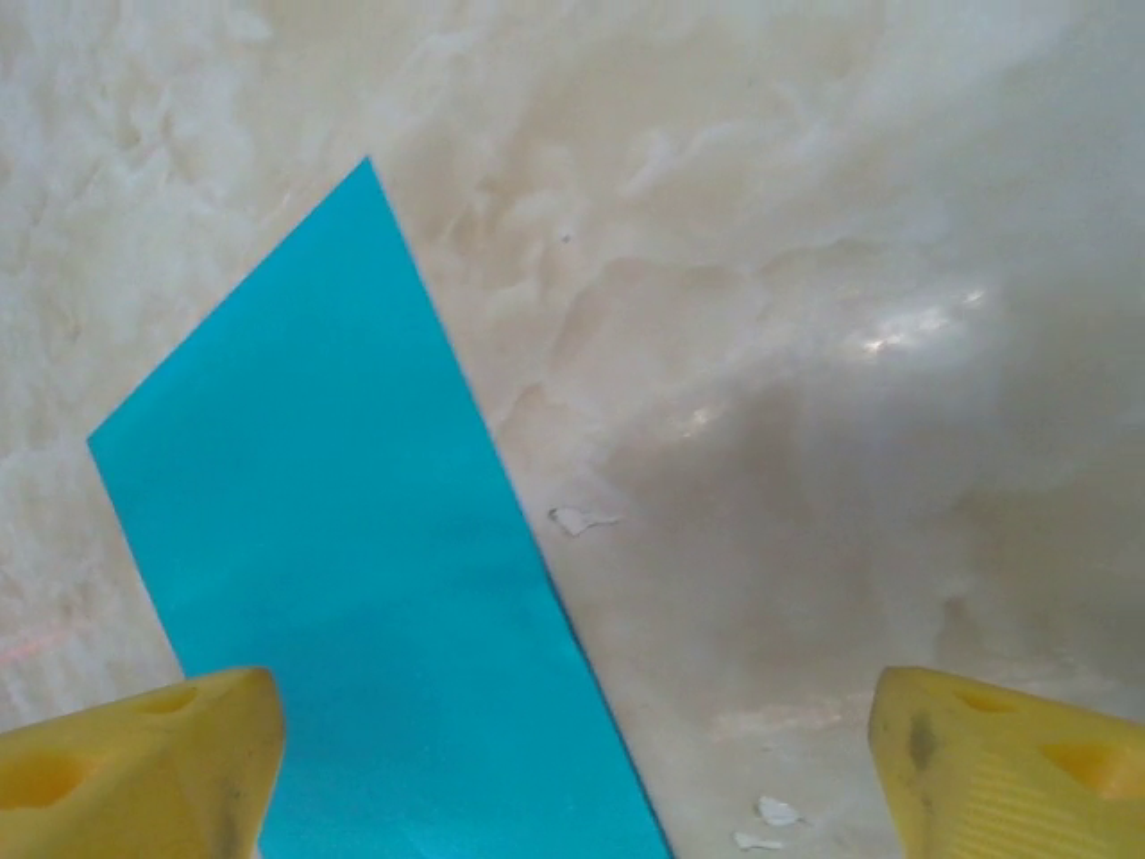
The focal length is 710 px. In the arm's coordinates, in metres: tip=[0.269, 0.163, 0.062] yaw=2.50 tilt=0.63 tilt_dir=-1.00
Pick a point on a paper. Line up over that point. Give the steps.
Paper: pixel (358, 591)
Where the gripper would land: (730, 563)
Gap right in the picture ≈ -0.109 m
Gap up in the picture ≈ -0.035 m
Picture right, in the arm's axes = (cos(yaw), sin(yaw)) = (cos(2.50), sin(2.50)) = (-0.801, 0.598)
Picture up, in the arm's axes = (-sin(yaw), cos(yaw)) = (-0.598, -0.801)
Move = gap right * picture right + gap up * picture up = -0.109 * (-0.801, 0.598) + (-0.035) * (-0.598, -0.801) = (0.108, -0.037) m
Goal = tip + move = (0.269, 0.163) + (0.108, -0.037) = (0.377, 0.126) m
Distance to move = sqrt(0.108^2 + (-0.037)^2) = 0.114 m
Already lined up (within 0.02 m)? 0.114 >= 0.02, so no
